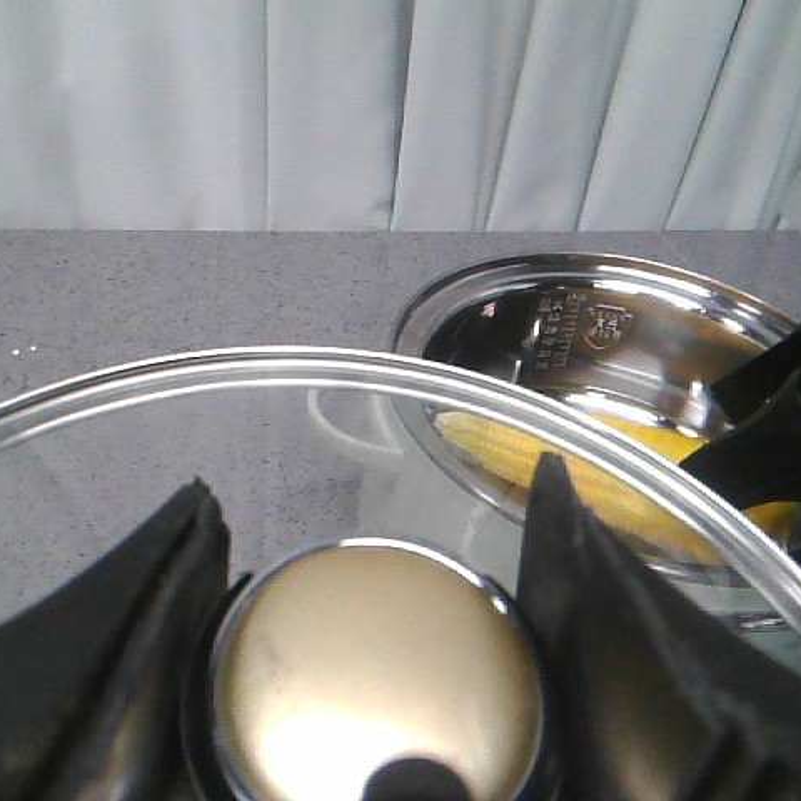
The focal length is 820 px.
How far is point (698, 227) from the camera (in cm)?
83.6
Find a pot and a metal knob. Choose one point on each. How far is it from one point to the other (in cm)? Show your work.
Pot: at (624, 354), depth ≈ 49.2 cm
Metal knob: at (377, 676), depth ≈ 9.5 cm
Gap across the image ≈ 14.7 cm
Depth gap = 49.2 − 9.5 = 39.7 cm
Straight-line distance = √(gap across the image² + depth gap²) = √(14.7² + 39.7²) = 42.3 cm
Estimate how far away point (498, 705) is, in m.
0.094
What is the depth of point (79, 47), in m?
0.630
